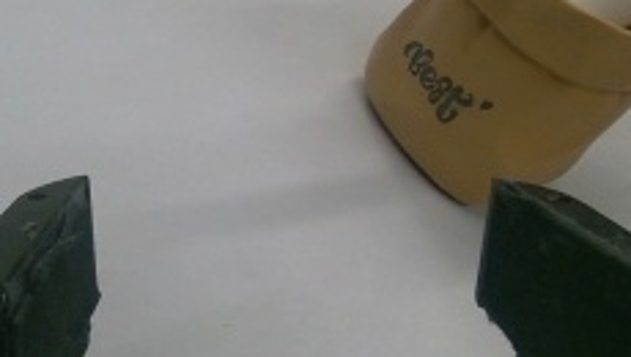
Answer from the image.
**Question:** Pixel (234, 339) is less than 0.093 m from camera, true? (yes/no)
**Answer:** no

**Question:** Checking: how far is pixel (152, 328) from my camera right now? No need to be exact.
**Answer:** Close to 15 cm.

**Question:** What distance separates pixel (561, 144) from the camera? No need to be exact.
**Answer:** Around 20 cm.

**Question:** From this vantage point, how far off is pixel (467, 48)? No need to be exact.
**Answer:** Its depth is about 20 cm.

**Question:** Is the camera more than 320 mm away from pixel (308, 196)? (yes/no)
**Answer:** no

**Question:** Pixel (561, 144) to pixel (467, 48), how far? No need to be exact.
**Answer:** I'd say 4 cm.

